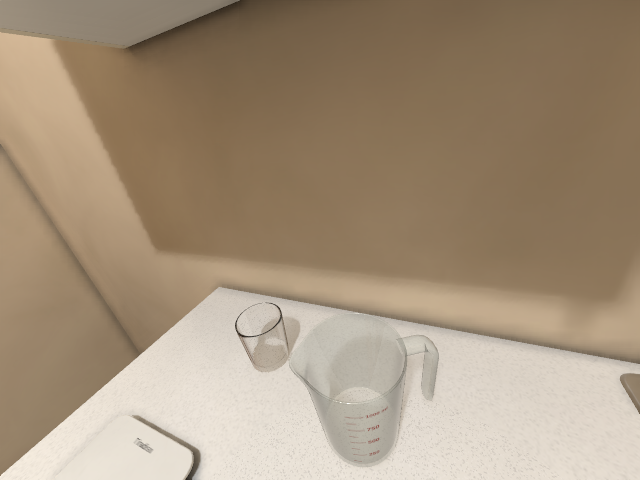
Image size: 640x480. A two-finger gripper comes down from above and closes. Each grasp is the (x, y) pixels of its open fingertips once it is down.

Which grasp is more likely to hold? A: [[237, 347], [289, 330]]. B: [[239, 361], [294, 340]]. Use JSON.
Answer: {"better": "A", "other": "slips"}

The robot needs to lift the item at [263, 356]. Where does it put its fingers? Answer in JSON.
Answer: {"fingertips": [[236, 342], [286, 321]]}

